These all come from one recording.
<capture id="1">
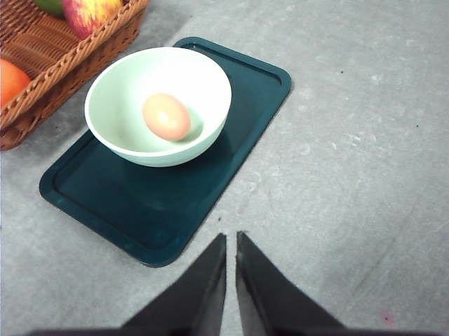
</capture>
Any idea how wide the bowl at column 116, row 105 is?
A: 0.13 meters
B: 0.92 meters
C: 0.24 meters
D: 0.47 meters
A
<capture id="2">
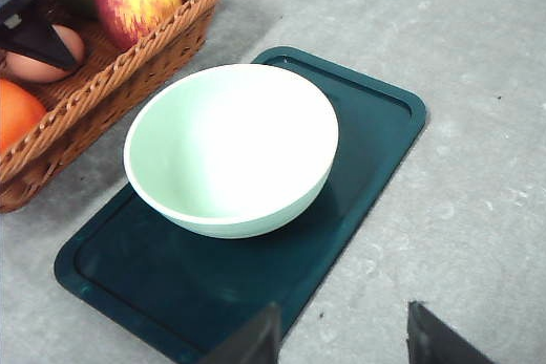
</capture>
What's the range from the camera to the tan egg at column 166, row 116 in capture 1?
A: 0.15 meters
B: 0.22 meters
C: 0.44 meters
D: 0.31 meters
D
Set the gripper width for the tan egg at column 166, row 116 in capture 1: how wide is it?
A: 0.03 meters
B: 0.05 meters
B
